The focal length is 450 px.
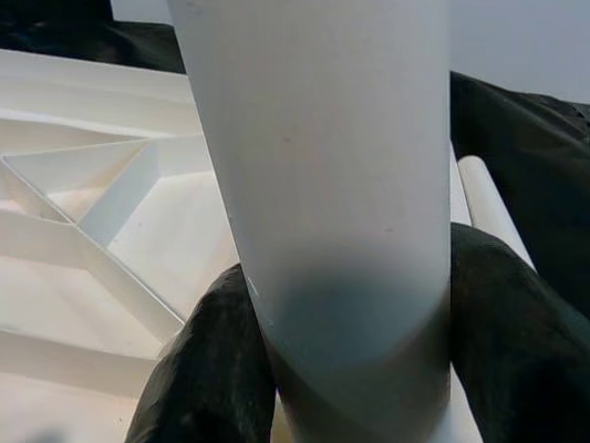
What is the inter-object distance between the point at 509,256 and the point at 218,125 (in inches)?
1.93

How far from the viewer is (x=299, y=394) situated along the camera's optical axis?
76 millimetres

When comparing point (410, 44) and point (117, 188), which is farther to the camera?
point (117, 188)

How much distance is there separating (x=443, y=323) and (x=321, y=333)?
0.81 inches

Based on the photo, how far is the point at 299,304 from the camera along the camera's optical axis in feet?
0.22

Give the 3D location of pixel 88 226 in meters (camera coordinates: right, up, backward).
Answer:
(-0.119, -0.003, -0.261)

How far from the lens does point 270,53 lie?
54 mm

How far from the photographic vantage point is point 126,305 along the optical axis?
0.23 m

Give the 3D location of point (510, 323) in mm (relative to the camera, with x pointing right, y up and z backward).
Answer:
(29, -14, -60)

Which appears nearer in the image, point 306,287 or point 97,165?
point 306,287

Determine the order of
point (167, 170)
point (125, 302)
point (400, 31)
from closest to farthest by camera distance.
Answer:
point (400, 31) < point (125, 302) < point (167, 170)

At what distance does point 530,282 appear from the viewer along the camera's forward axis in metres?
0.06

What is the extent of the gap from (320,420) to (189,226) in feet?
0.75

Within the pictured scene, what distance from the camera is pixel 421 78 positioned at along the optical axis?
5.8 cm

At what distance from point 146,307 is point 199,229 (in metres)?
0.08

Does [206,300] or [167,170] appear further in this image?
[167,170]

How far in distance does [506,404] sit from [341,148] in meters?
0.04

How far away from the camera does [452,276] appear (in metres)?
0.07

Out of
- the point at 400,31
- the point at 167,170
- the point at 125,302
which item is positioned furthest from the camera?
the point at 167,170

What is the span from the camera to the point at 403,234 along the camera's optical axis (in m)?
0.06

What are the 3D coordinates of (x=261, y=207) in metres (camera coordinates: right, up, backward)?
(-0.005, 0.002, -0.062)

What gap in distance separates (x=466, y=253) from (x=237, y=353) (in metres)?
0.04

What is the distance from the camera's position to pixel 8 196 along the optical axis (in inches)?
10.84
